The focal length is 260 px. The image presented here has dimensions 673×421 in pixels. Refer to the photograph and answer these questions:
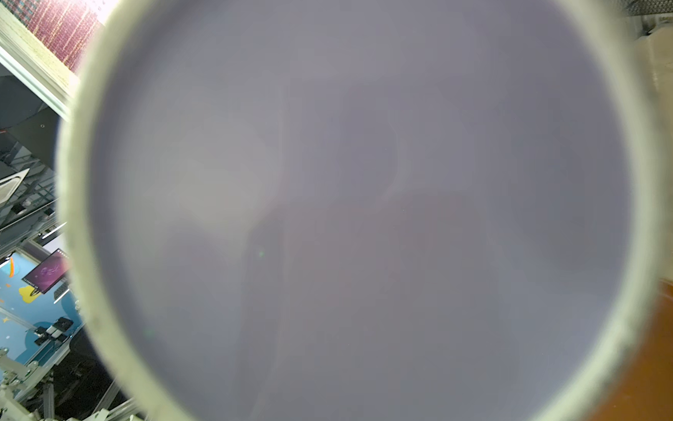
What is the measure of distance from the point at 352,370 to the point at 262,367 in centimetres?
1.8

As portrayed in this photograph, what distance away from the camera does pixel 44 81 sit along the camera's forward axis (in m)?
0.51

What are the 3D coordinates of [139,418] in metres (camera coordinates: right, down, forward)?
(-0.502, 0.495, 0.644)

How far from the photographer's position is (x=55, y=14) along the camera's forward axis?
47.2cm

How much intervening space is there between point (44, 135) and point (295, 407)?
3.111ft

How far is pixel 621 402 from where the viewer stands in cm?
22.0

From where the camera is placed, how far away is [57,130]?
2.028ft

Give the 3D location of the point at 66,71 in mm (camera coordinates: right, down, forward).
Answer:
(-588, -283, 521)

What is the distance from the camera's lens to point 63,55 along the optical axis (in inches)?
19.95

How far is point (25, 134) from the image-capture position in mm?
594

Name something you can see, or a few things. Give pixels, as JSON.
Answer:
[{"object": "pale ring", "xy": [356, 194]}]

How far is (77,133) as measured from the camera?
59 mm

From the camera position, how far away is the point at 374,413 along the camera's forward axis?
0.204 ft
